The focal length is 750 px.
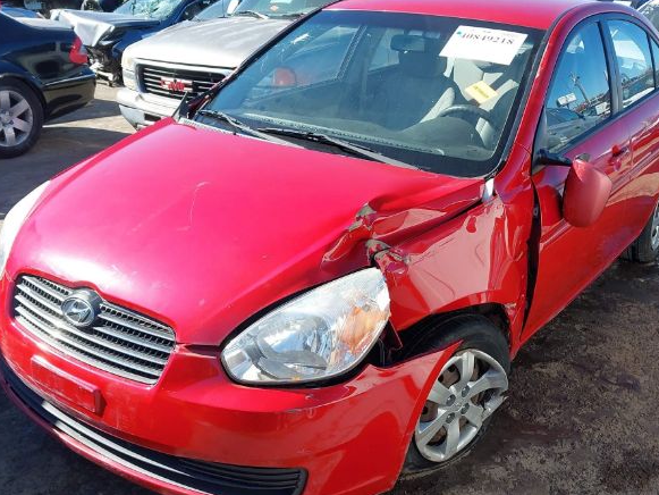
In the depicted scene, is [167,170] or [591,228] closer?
[167,170]

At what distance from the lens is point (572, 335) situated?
4.07m

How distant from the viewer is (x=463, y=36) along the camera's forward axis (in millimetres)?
3381

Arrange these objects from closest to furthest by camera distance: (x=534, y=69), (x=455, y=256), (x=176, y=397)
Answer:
(x=176, y=397)
(x=455, y=256)
(x=534, y=69)

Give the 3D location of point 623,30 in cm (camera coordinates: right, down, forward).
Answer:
(164, -122, 417)

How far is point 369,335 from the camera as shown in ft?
7.56

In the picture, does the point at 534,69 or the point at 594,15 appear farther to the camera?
the point at 594,15

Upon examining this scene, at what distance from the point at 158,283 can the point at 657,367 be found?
8.74 ft

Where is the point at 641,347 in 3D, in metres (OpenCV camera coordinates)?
(1.67, 0.54, 3.95)

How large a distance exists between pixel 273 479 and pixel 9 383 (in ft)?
3.72

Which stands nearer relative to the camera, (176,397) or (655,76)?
(176,397)

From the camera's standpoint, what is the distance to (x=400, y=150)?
3035mm

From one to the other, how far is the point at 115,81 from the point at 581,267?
8.74 metres

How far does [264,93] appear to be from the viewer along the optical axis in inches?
145

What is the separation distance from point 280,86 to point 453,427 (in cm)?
187

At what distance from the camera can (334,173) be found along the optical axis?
9.28 ft

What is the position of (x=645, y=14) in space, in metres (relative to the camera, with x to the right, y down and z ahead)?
(3.73, -2.74, 8.77)

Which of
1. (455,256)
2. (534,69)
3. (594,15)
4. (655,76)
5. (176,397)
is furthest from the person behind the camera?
(655,76)

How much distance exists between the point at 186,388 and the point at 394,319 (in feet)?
2.20

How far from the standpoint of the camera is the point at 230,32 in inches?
282

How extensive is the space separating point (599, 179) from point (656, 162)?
5.36 ft

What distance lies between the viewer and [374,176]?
2.78m

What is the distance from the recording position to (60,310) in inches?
97.6
